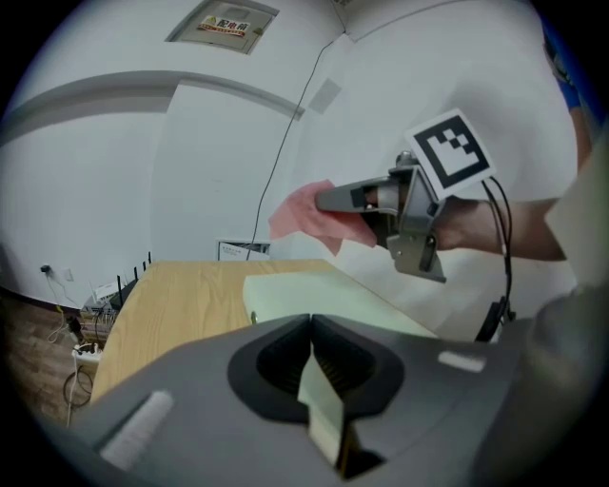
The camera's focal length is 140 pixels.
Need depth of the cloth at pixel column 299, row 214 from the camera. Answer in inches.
8.3 in or so.
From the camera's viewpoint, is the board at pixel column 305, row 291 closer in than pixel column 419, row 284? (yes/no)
Yes.
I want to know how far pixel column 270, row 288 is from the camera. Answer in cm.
Approximately 23.6 cm.
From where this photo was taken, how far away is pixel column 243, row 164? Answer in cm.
It's roughly 60.7 cm from the lens.
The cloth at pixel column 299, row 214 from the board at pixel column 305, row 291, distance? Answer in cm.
My estimate is 13.8 cm.
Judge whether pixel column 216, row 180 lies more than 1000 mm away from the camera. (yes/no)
No.
